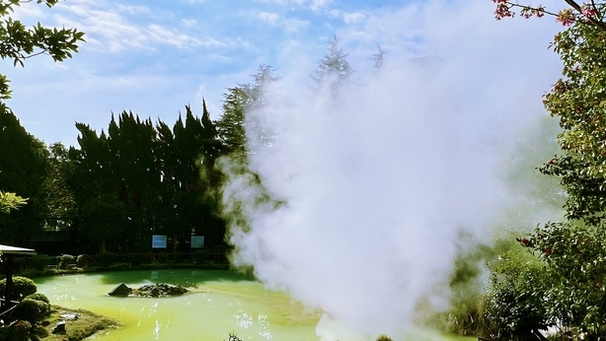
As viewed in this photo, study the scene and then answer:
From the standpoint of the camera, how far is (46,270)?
23.2 meters

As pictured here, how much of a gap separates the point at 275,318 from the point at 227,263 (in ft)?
42.7

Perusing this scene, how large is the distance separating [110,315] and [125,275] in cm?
911

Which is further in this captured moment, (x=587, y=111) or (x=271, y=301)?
(x=271, y=301)

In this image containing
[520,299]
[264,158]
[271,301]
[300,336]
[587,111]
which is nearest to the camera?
[587,111]

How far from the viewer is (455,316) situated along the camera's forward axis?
13.9 meters

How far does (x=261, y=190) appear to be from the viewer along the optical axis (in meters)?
26.2

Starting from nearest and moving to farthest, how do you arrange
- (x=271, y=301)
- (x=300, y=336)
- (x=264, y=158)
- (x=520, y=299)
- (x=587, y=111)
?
(x=587, y=111) → (x=520, y=299) → (x=300, y=336) → (x=271, y=301) → (x=264, y=158)

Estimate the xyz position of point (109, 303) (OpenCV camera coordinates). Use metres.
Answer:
(-7.10, 4.87, 17.40)

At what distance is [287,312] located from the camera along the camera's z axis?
640 inches

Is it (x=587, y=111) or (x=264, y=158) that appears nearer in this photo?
(x=587, y=111)

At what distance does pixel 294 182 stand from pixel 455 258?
721 centimetres

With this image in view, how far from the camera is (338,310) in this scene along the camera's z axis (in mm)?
14229

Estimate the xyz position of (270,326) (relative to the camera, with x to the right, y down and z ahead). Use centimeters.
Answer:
(-98, 470, 1440)

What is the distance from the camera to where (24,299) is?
1384 centimetres

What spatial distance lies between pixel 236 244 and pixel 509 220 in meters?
16.9

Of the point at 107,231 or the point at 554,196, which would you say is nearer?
the point at 554,196

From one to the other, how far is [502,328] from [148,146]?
1021 inches

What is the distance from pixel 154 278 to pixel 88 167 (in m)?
11.0

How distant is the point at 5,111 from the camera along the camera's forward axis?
365cm

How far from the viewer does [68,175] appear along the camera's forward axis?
3046 centimetres

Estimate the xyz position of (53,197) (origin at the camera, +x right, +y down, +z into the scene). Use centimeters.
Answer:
(-1609, 180, 3079)

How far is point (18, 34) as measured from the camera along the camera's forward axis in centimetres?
350
